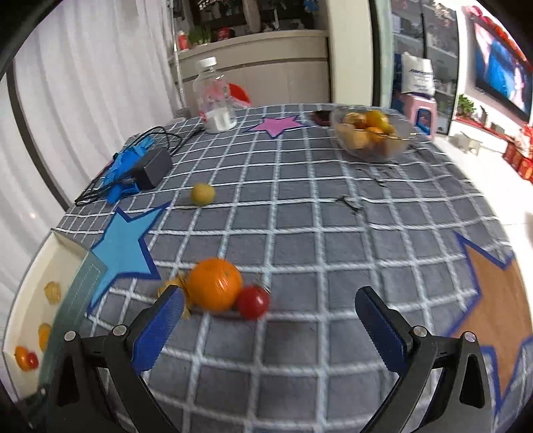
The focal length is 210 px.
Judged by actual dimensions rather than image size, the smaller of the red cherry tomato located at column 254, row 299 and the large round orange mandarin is the red cherry tomato.
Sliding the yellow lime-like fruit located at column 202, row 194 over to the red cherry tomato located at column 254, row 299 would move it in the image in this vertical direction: down.
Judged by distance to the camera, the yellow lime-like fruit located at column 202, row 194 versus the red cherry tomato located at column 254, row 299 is farther.
